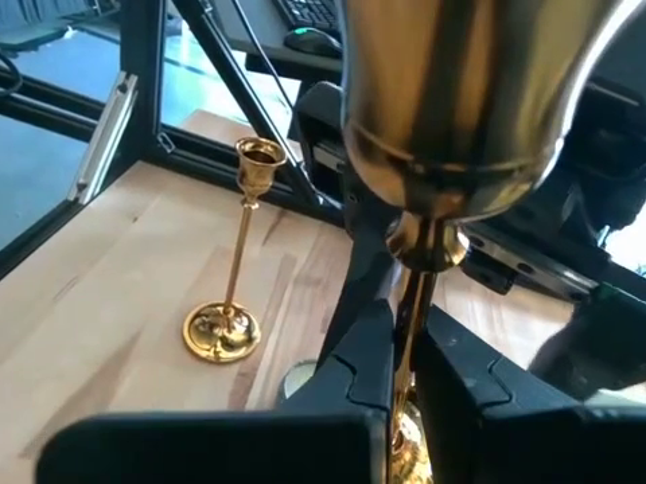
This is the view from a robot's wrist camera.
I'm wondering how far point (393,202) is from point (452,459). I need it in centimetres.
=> 4.3
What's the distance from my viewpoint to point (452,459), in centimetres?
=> 6.7
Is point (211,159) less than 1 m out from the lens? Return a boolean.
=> true
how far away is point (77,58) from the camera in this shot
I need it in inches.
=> 98.1
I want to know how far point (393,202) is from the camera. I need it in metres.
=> 0.075
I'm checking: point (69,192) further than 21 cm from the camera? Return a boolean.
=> true
